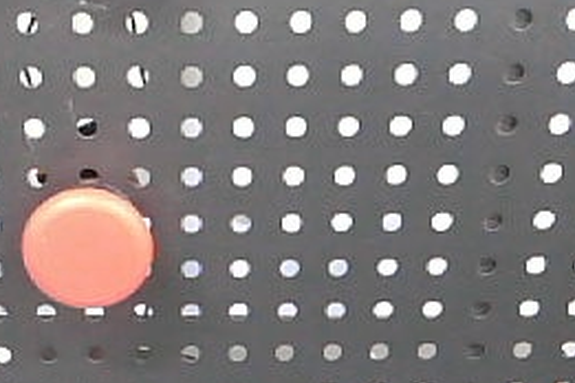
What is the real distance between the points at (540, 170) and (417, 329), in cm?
6.4
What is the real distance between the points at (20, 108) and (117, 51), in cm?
3.4
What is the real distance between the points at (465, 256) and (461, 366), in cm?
4.1
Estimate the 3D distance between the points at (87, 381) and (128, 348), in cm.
1.9
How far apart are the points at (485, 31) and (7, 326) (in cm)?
17.5
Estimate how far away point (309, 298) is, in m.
0.352
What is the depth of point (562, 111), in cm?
32.6
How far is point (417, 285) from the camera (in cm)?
34.9
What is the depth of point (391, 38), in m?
0.316
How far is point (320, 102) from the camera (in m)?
0.323
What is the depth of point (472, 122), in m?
0.327
